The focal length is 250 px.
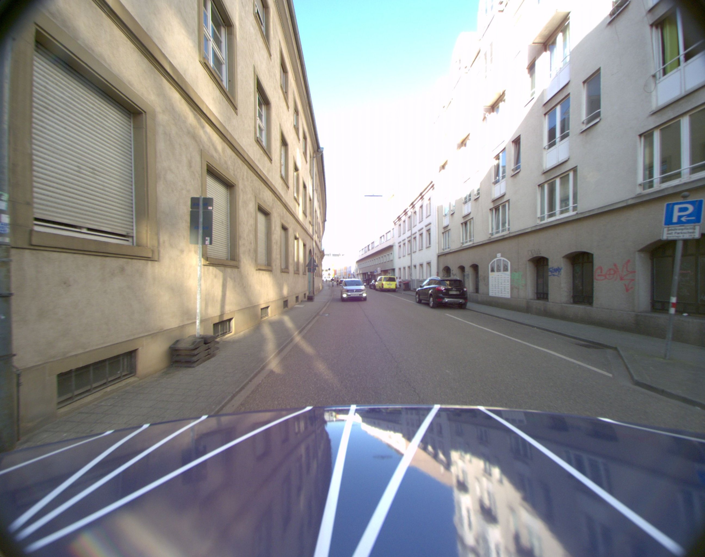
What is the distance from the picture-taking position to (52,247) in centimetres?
279

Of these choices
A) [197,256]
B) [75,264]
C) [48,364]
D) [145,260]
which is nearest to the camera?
[48,364]

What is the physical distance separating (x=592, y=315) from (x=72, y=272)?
38.3 ft

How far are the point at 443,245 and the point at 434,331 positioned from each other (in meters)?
13.7

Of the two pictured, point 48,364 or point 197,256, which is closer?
point 48,364

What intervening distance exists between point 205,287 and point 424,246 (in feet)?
72.1

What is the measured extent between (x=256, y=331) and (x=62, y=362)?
4.95 meters

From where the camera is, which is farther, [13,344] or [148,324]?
[148,324]

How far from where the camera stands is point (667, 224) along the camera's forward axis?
14.5 ft

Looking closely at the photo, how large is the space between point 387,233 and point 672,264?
35.0m

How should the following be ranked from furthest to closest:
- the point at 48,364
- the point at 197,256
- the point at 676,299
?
1. the point at 676,299
2. the point at 197,256
3. the point at 48,364

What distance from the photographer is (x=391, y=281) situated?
28893mm

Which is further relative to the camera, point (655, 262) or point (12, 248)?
point (655, 262)

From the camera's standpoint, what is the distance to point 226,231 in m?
6.52

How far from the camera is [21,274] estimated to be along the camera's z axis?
93.6 inches

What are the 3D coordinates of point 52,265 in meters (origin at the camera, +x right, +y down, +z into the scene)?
(-3.17, -0.17, 2.60)

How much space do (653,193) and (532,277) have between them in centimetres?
472

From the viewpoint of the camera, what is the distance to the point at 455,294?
1240cm

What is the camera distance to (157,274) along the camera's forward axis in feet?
13.2

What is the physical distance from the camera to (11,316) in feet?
7.56

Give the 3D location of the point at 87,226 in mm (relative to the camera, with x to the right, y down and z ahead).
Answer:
(-3387, -694, 3153)

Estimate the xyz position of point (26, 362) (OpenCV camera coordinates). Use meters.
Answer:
(-3.18, 0.79, 2.40)

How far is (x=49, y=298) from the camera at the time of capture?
259 cm
